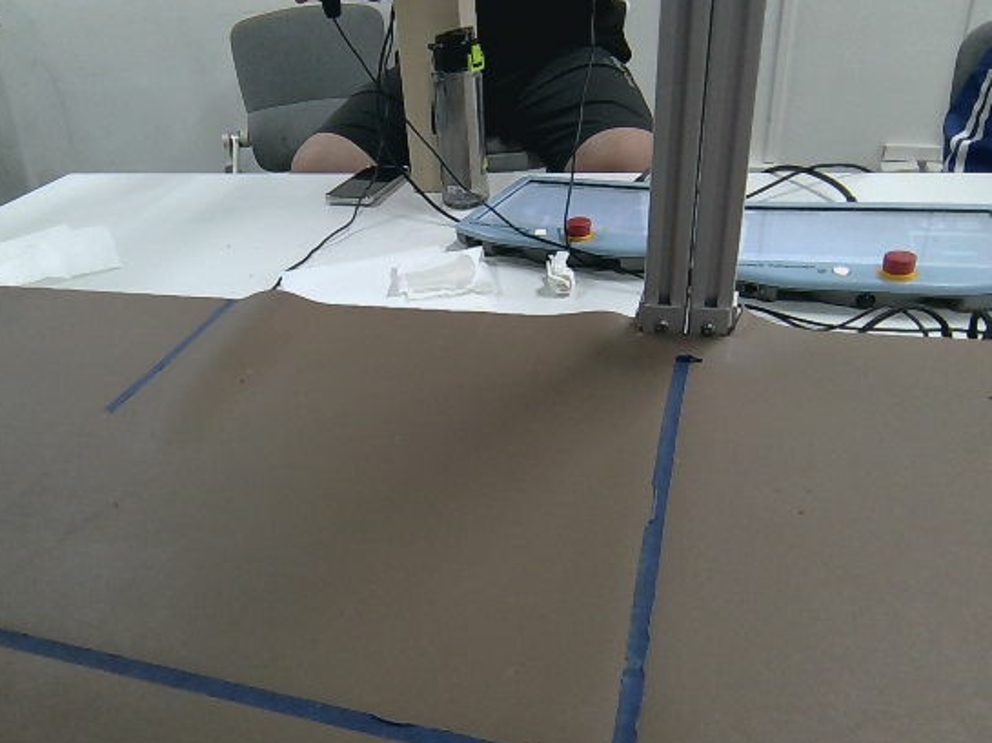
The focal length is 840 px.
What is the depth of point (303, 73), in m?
2.39
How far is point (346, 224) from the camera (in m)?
1.22
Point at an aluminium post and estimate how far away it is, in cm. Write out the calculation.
Pixel: (692, 159)
Opposite edges: (654, 159), (748, 167)
Size in pixels = √((748 - 654)² + (167 - 159)²) = 94 px
Real size ≈ 5.9 cm
Depth = focal length × real size / size in pixels = 840 × 5.9 / 94 = 52.7 cm
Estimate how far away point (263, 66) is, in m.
2.39
